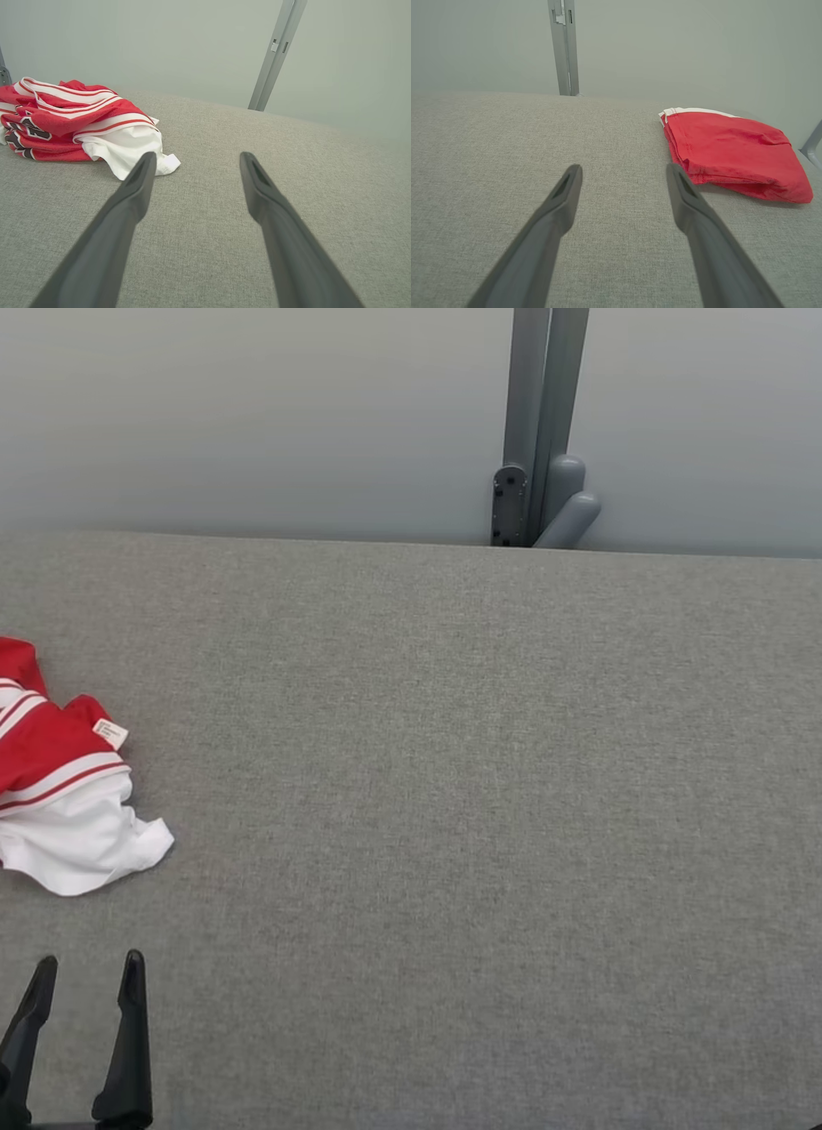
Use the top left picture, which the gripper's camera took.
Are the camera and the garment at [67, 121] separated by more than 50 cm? nope
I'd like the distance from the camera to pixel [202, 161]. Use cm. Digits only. 28.1
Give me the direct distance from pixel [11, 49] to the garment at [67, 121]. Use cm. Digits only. 73.9
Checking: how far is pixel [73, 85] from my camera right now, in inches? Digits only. 11.6
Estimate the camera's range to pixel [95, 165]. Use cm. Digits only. 23.6
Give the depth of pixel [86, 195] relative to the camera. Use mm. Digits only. 205
